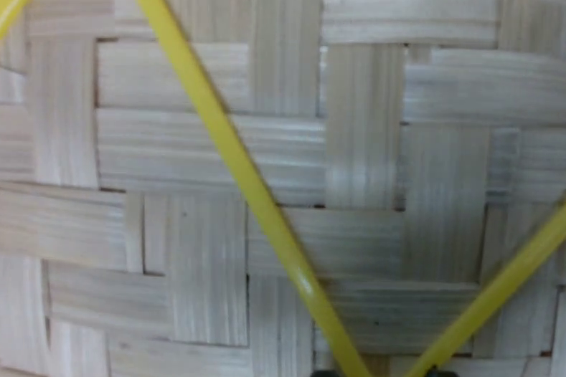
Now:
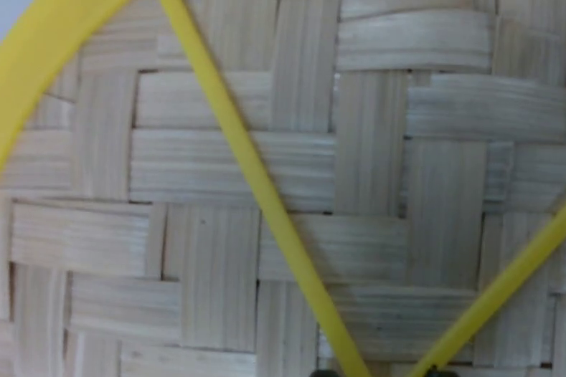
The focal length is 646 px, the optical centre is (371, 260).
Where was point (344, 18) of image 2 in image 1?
out of view
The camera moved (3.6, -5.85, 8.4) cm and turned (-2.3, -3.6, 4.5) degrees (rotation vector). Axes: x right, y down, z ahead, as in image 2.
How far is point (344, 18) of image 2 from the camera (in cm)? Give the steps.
Same point in image 1: out of view, so can't triangulate
Depth by eye: about 11.7 cm
